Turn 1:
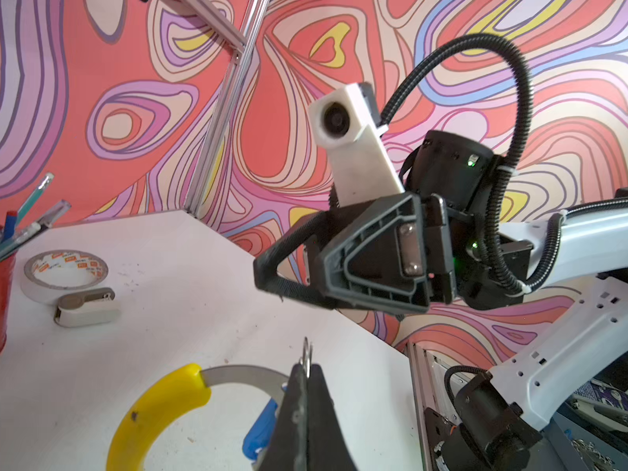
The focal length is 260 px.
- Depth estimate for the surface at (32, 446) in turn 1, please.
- approximately 222mm
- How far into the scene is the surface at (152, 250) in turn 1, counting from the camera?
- approximately 529mm
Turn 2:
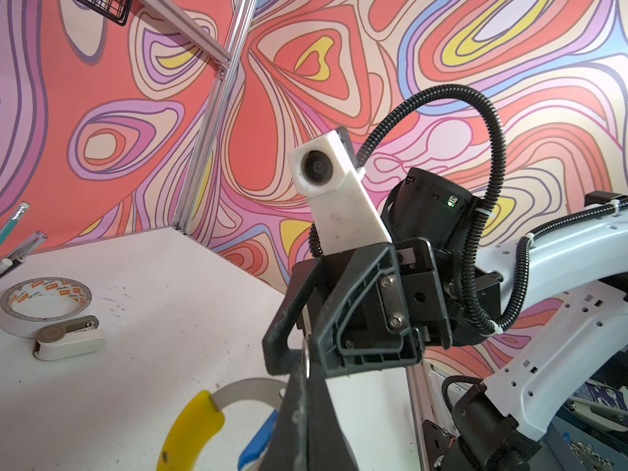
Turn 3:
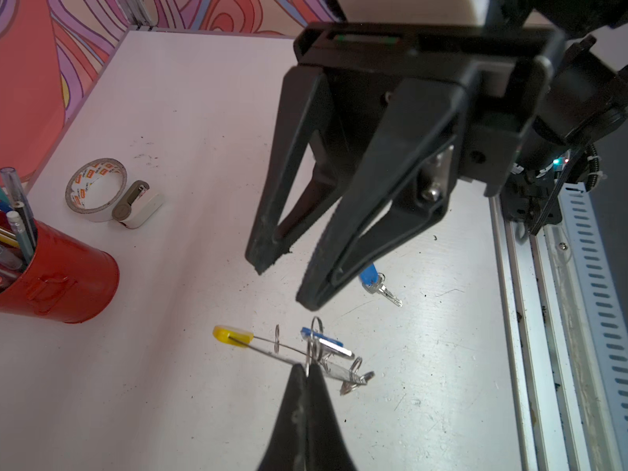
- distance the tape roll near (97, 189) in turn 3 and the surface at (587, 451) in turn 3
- approximately 688mm
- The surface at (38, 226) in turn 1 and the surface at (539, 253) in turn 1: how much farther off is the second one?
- approximately 48mm
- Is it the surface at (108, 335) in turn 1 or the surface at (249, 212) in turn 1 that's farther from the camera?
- the surface at (249, 212) in turn 1
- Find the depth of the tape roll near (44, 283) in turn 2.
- approximately 369mm
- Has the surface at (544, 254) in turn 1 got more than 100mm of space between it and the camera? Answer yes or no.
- yes
